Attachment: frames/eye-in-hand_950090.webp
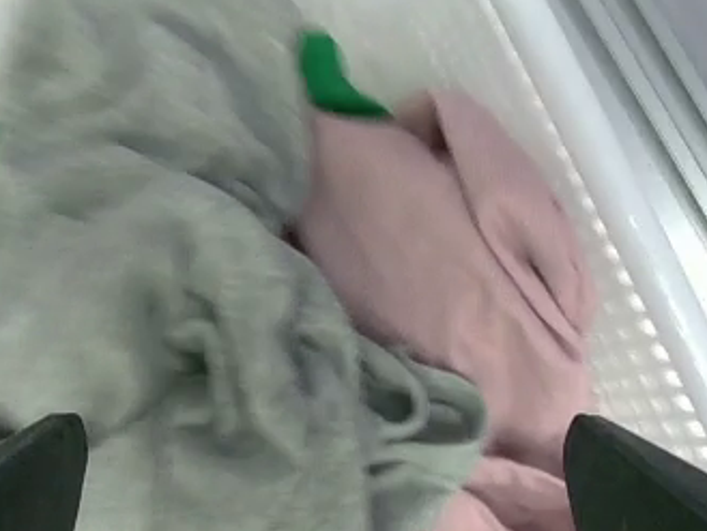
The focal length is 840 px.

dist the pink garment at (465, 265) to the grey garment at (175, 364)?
roughly 11.6cm

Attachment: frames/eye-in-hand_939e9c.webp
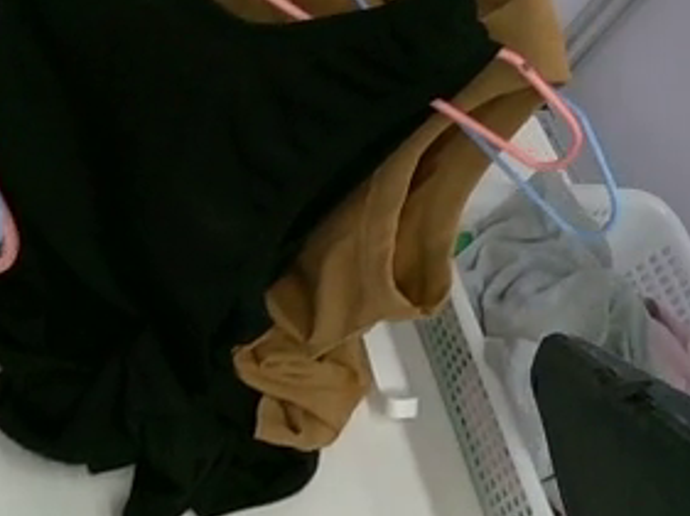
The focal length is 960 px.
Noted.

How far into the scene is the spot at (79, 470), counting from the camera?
roughly 60.9cm

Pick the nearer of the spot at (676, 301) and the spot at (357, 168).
the spot at (357, 168)

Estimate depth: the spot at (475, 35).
roughly 42.9cm

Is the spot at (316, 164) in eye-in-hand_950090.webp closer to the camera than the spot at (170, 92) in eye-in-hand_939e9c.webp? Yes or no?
yes

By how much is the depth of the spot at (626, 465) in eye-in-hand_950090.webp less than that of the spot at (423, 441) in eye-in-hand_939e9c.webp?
61.6cm

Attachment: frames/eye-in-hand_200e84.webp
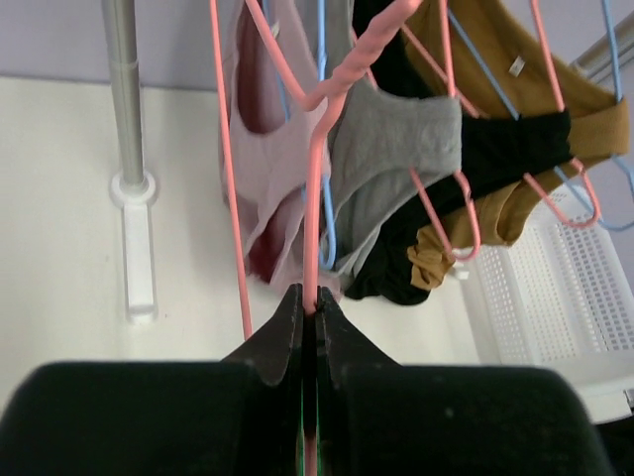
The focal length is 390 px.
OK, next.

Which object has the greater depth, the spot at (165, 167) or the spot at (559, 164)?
the spot at (165, 167)

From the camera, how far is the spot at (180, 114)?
roughly 60.6cm

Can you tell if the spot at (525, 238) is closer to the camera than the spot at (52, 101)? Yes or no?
no

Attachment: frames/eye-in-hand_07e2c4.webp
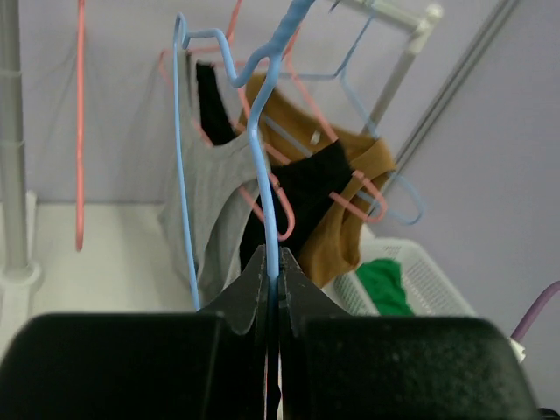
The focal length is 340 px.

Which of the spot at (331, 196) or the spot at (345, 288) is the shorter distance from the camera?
the spot at (331, 196)

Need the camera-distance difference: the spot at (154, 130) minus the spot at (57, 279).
roughly 9.4cm

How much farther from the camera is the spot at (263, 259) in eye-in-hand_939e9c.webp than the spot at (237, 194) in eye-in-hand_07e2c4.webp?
15.1cm

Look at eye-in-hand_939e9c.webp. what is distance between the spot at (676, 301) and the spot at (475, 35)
roughly 47.6cm

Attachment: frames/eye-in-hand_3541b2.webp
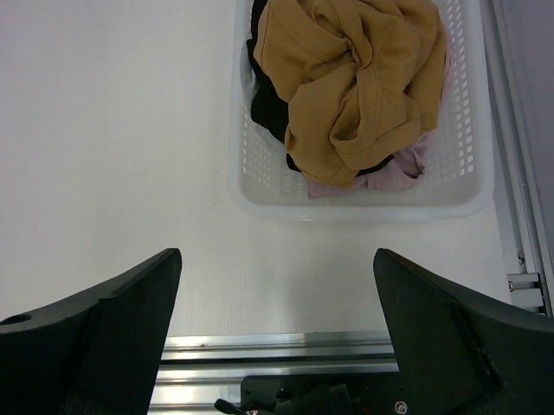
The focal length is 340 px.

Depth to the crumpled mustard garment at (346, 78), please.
roughly 32.2cm

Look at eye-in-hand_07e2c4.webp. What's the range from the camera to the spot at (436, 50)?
roughly 77.1cm

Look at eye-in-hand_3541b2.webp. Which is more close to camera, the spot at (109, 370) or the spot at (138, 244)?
the spot at (109, 370)

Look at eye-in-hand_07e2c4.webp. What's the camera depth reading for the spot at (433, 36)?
roughly 74.0cm

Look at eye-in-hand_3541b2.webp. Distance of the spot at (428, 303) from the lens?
roughly 9.6cm

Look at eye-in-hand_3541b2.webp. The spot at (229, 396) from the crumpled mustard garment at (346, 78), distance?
roughly 38.8cm

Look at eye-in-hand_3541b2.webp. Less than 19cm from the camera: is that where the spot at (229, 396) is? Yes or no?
no

